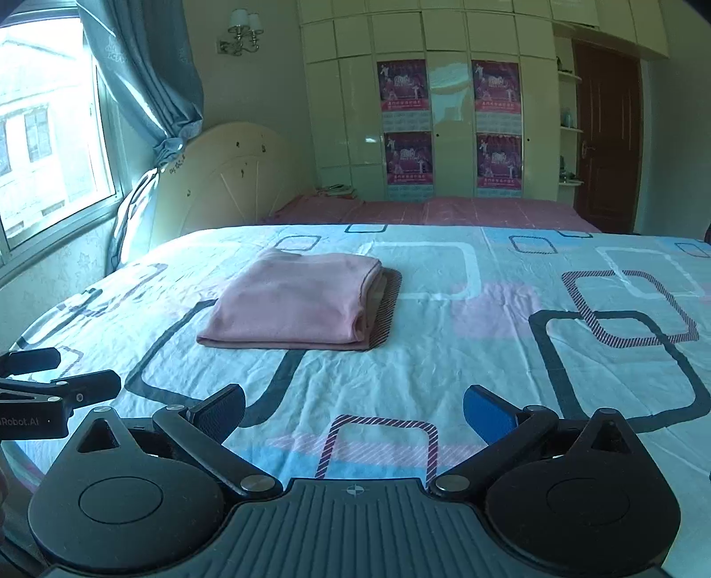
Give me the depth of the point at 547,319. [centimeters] About 40.1 centimeters.
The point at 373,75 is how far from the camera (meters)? About 2.233 meters.
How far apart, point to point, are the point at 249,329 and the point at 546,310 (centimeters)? About 41.4 centimeters.
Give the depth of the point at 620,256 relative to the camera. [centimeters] About 55.1 centimeters.
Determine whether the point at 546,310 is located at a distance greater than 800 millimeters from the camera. No.
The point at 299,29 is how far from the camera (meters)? About 2.098 meters.
